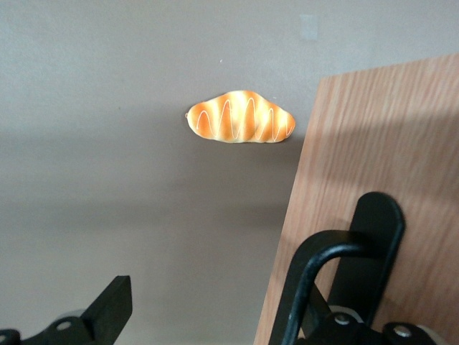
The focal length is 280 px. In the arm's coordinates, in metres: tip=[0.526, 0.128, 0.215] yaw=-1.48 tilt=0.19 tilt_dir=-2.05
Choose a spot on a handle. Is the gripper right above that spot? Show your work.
Handle: pixel (376, 237)
Going straight down, the gripper lands at: (194, 173)
Error right in the picture ≈ 0.074 m
Error up in the picture ≈ 0.031 m, ignoring height (the point only appears below the landing spot because of the viewpoint)
Picture right, in the arm's axes = (cos(yaw), sin(yaw)) = (cos(-1.48), sin(-1.48)) = (0.091, -0.996)
Picture up, in the arm's axes = (-sin(yaw), cos(yaw)) = (0.996, 0.091)
Move = error right × picture right + error up × picture up = 0.074 × (0.091, -0.996) + 0.031 × (0.996, 0.091) = (0.038, -0.071) m
Goal = tip + move = (0.526, 0.128) + (0.038, -0.071) = (0.564, 0.057) m
Length of the move = √(0.038² + (-0.071)²) = 0.081 m
Lined up (within 0.02 m)? 0.081 ≥ 0.02, so no
